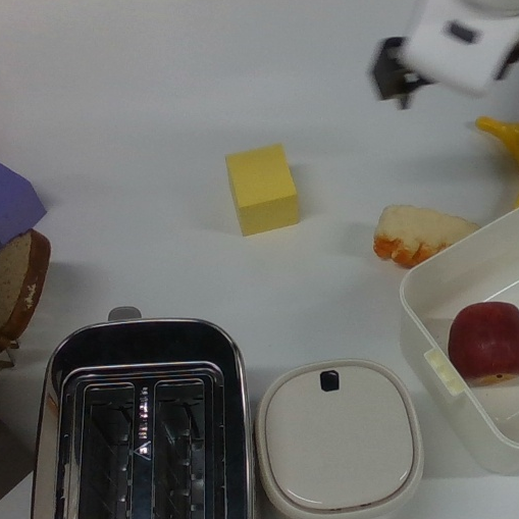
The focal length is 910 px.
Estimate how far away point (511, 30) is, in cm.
60.6
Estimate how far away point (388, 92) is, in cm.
75.4
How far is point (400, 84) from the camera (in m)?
0.761
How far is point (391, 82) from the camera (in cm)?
73.7
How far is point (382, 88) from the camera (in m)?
0.746
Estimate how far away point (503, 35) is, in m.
0.607
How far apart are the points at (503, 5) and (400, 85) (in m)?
0.177
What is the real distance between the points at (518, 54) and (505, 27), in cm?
17.3
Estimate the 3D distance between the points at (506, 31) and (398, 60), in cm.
12.2
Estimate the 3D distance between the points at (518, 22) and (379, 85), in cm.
17.5
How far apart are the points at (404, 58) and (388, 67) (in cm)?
9.9
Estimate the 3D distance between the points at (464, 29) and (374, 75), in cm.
16.2
